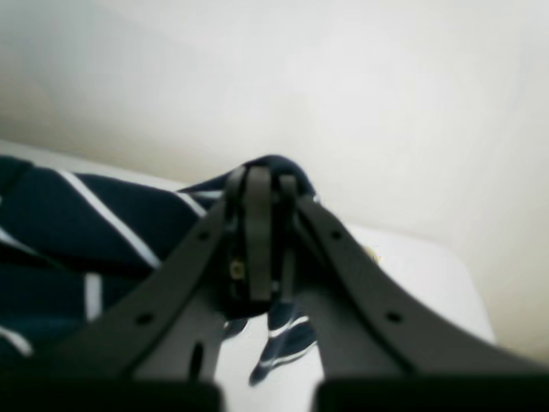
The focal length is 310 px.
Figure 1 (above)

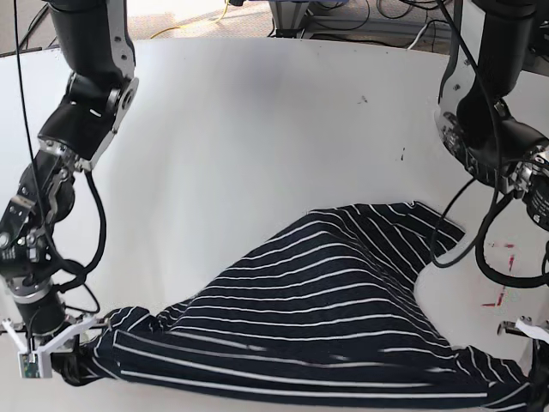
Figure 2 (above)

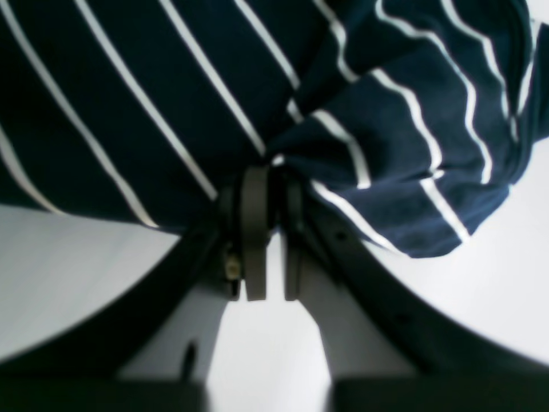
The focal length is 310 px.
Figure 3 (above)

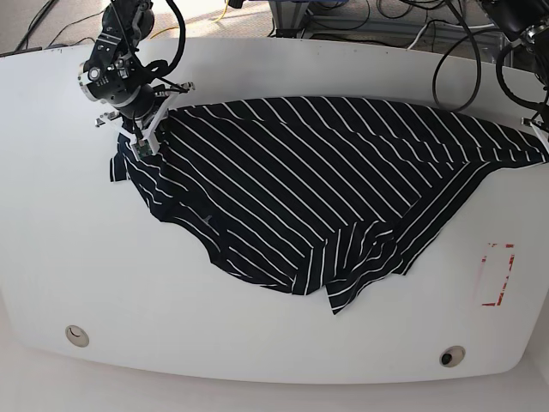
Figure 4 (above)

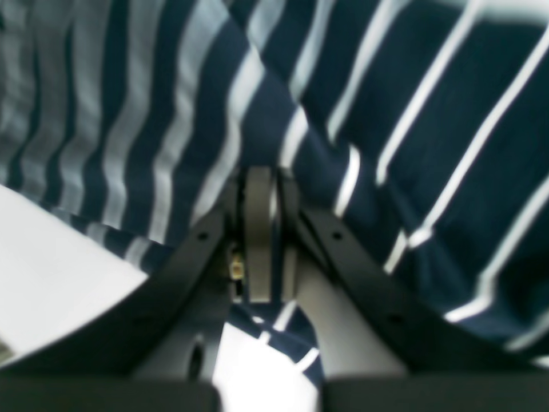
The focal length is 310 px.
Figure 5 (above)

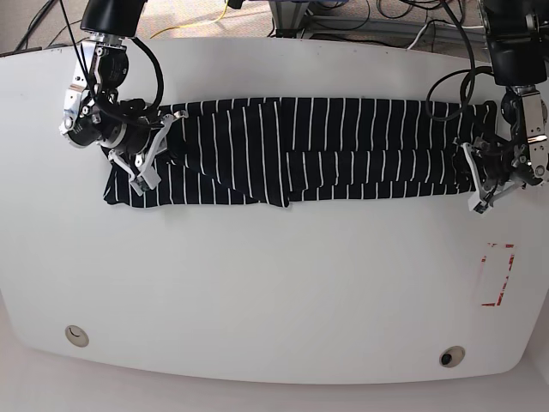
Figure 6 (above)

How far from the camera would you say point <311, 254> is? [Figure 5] approximately 8.3cm
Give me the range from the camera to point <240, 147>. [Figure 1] approximately 54.9cm
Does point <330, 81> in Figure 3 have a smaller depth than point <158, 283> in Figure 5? no
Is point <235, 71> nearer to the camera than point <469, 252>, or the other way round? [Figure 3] point <235, 71>
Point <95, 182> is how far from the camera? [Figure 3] approximately 12.7cm
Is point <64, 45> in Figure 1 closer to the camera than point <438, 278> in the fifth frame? no
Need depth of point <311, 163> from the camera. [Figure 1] approximately 56.6cm
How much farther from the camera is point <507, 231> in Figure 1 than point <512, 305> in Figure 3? 49.9cm
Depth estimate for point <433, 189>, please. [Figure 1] approximately 59.7cm
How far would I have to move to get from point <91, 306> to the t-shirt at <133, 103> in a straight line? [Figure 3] approximately 9.5cm
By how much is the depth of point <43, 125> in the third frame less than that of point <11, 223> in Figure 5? 7.4cm
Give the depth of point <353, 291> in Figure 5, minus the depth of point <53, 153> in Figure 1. -50.1cm
